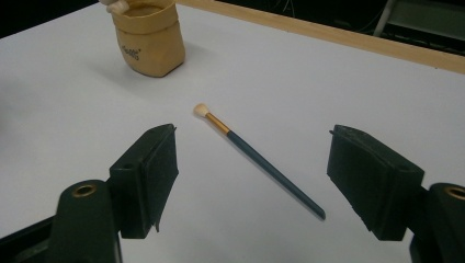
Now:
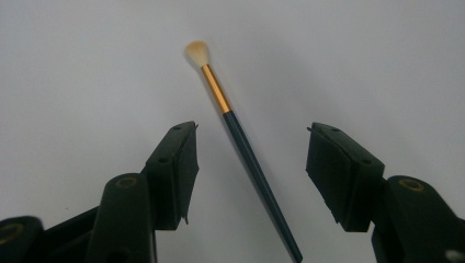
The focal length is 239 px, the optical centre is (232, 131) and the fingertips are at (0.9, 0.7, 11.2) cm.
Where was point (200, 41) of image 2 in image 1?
[201, 104]
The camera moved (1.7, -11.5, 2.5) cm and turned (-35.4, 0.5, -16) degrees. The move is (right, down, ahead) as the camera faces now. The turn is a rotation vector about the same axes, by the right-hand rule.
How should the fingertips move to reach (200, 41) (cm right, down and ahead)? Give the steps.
Same point in image 1: (201, 104)
Lens distortion: small
Corrected for the turn = (201, 104) rotated by (35.4, -0.5, 16) degrees = (225, -93)
Parallax in y = -93 - 41 = -134 px
Pixels from centre = -93 - 131 = -224 px
Depth = (focal length · move down - pixels from centre · move ahead) / parallax = (239 · (-11.5) - (-224) · 2.5) / (-134) = (-2748.5 - (-560)) / (-134) = -2188.5 / (-134) = 16.3 cm
Right of the camera = (x - centre x) · depth / focal length = (200 - 232) · 16.3 / 239 = -2.2 cm
Down from the camera = (y - centre y) · depth / focal length = (41 - 131) · 16.3 / 239 = -6.1 cm
Offset = (right, down, depth) - fingertips = (-2.2, -6.1, 16.3) - (0.9, 0.7, 11.2) = (-3.1, -6.8, 5.1) cm
Would the fingertips close on that exact spot? no
